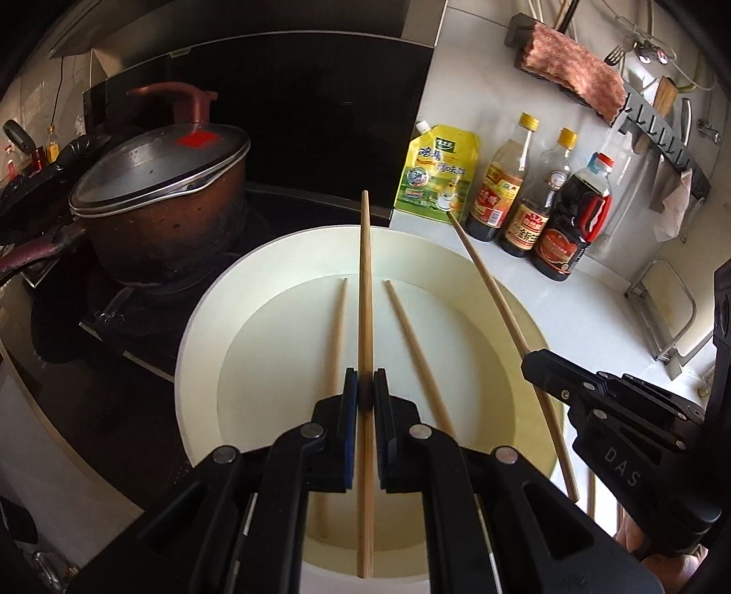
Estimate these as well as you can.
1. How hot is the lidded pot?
Can't tell from the photo.
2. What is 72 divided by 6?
It's 12.
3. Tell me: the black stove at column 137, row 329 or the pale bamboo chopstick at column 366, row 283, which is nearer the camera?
pale bamboo chopstick
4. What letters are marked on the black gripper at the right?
The letters DAS are marked on it.
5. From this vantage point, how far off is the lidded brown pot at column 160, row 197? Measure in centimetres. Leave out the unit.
14.6
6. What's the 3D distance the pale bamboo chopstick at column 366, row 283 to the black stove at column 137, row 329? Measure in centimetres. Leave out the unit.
21.3
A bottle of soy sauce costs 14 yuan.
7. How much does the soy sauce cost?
14 yuan.
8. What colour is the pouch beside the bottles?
The pouch is mostly yellow and green.
